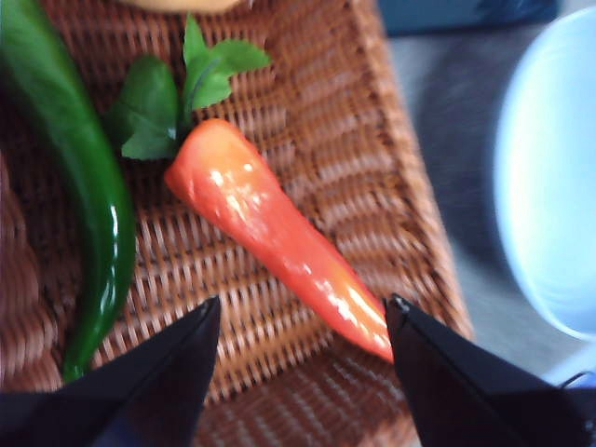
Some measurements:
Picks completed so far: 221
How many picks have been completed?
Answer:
So far, 221 picks have been completed.
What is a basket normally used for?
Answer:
Holding or carrying things
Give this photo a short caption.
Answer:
Gripper over vegetables in a basket
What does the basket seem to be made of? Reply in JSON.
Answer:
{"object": "basket", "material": "woven wicker"}
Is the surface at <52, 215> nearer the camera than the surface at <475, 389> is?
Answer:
no
